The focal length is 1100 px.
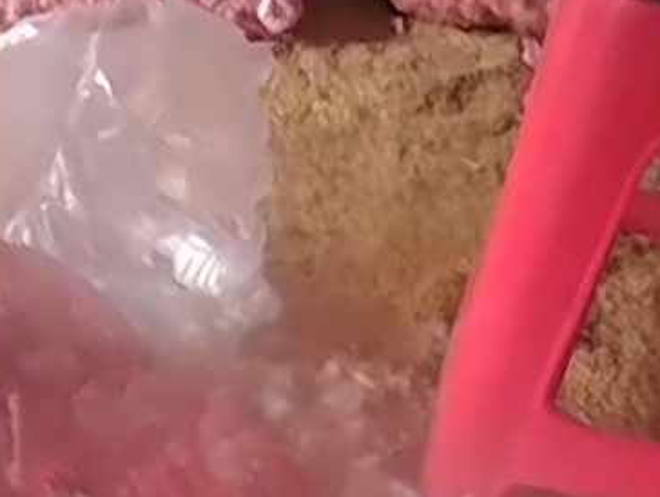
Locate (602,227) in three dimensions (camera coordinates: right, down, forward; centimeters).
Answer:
(19.3, -1.5, 77.2)

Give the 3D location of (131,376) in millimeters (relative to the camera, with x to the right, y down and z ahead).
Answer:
(-162, 104, 902)

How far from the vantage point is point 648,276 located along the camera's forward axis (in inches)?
49.81

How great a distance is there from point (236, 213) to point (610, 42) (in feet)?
1.493

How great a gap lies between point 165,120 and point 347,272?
0.302 m

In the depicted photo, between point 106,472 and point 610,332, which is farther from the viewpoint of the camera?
point 610,332

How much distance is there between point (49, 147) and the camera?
3.319 ft

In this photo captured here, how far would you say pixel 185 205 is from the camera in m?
1.064

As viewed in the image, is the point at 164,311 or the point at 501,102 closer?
the point at 164,311

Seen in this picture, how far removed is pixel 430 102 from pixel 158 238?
0.630 m

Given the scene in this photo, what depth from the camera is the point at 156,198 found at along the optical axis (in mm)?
1064

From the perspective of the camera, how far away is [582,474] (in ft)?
2.672

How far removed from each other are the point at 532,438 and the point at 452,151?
71.0 centimetres

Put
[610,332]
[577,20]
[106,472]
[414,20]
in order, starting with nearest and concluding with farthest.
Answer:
[577,20]
[106,472]
[610,332]
[414,20]

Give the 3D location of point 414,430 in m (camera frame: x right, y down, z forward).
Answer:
(0.075, 0.161, 0.967)

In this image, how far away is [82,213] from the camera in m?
1.003

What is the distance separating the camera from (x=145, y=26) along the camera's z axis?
3.330 ft

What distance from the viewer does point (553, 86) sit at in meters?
0.739

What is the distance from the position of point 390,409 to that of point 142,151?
1.106 ft

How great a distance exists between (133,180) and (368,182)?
0.439m

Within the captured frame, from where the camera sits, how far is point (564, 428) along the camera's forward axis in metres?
0.802

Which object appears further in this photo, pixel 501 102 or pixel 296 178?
pixel 501 102

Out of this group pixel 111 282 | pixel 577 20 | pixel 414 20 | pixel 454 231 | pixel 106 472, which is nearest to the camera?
pixel 577 20
